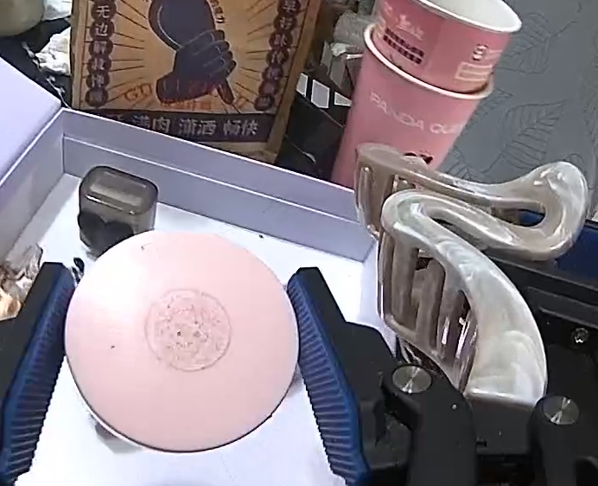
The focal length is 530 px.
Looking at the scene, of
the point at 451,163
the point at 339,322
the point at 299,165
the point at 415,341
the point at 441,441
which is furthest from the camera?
the point at 451,163

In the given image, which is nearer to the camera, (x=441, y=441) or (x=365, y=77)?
(x=441, y=441)

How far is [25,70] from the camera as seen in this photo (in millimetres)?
396

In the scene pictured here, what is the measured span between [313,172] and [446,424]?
34.5 cm

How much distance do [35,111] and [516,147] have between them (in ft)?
2.431

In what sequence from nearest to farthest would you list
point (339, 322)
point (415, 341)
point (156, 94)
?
point (339, 322)
point (415, 341)
point (156, 94)

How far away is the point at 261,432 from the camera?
26.6 centimetres

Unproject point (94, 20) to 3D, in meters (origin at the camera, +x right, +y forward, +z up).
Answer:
(-0.115, 0.269, 0.127)

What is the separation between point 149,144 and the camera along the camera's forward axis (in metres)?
0.313

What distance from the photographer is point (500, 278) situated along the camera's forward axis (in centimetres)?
11.8

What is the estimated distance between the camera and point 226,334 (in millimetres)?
108

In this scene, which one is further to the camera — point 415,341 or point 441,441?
point 415,341

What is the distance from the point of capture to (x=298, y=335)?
0.377 ft

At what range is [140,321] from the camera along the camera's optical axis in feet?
0.338

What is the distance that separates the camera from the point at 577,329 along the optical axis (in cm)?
12.1

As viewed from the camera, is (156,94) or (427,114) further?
(156,94)

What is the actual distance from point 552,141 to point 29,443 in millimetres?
862

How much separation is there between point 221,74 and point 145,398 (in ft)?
0.876

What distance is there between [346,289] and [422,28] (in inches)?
6.54

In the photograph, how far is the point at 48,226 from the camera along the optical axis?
0.304 metres

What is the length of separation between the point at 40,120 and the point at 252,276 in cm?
23.0

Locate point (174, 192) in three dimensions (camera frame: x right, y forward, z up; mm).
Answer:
(-81, 336, 32)

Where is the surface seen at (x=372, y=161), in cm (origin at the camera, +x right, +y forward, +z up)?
(2.5, 17.8, 2.7)
